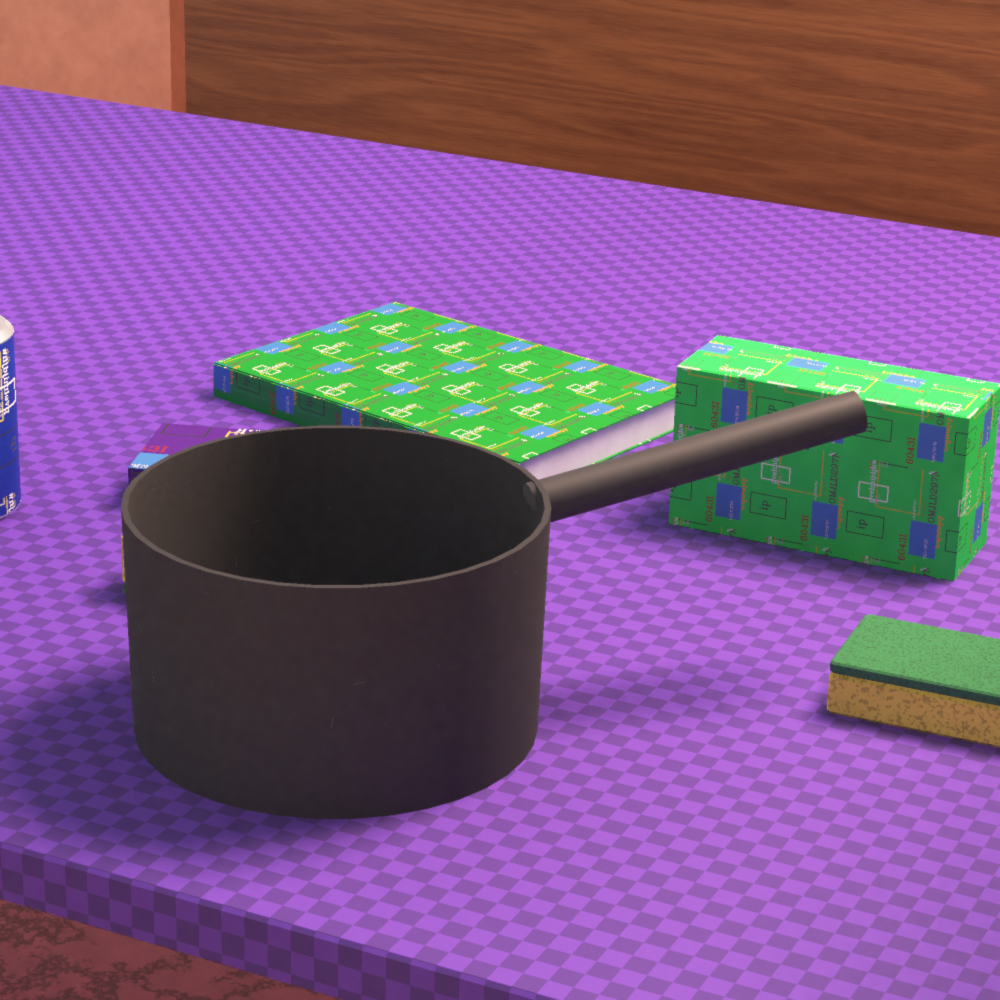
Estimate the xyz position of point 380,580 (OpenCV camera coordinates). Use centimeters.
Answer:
(-6.1, 4.1, 141.3)

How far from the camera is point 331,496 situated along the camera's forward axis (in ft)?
4.588

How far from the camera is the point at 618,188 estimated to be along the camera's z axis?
7.306 ft

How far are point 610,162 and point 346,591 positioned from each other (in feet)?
10.127

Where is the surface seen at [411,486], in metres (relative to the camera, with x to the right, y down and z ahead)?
(-0.044, -0.007, 1.391)

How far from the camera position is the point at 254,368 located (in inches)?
68.49

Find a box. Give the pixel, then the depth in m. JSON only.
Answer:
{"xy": [853, 484], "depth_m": 1.520}

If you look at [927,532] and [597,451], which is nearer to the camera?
[927,532]

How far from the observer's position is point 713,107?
162.49 inches

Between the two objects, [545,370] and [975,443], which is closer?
[975,443]

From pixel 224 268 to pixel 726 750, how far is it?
80.2 cm

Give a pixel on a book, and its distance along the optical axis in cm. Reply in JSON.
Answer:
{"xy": [452, 388], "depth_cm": 171.5}

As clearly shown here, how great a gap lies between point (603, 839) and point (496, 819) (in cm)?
5.0

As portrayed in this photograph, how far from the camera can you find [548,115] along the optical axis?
425.3 cm

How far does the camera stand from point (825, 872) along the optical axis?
1216mm

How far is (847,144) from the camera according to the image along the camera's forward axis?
4052mm

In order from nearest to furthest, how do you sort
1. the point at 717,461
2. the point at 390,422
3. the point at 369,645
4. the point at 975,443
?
the point at 369,645, the point at 717,461, the point at 975,443, the point at 390,422

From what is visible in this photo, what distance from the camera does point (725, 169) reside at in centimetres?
415.2

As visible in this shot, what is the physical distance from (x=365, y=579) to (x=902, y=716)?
0.918 feet
